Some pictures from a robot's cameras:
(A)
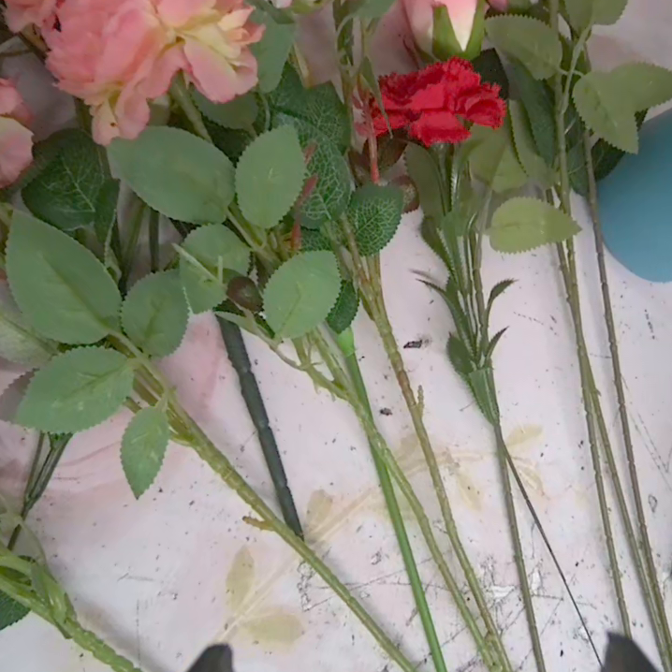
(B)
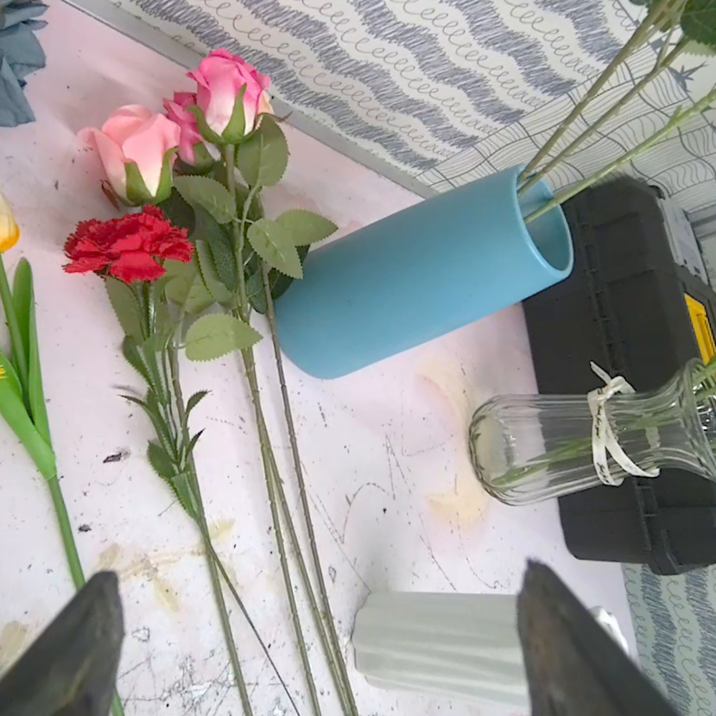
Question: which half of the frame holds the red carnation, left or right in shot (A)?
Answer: right

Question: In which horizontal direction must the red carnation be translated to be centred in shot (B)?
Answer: right

